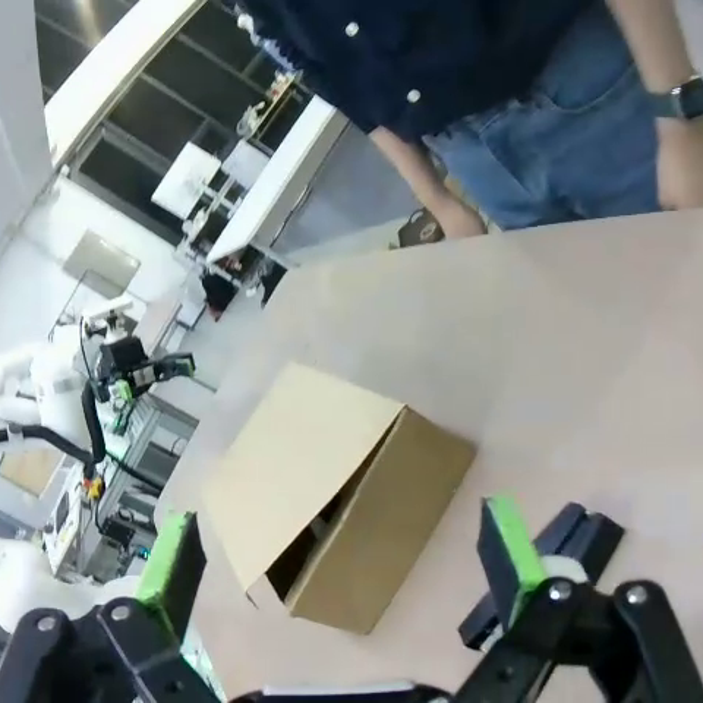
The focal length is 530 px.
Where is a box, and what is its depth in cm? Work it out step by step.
Pixel: (330, 494)
Edge pixels: (273, 587), (383, 396)
Size in pixels = √((383 − 273)² + (587 − 396)²) = 220 px
Real size ≈ 18.3 cm
Distance from the camera = focal length × real size ÷ size in pixels = 530 × 18.3 ÷ 220 = 44.1 cm
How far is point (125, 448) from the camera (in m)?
2.198
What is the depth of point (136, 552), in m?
2.106
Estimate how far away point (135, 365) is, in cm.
75.0
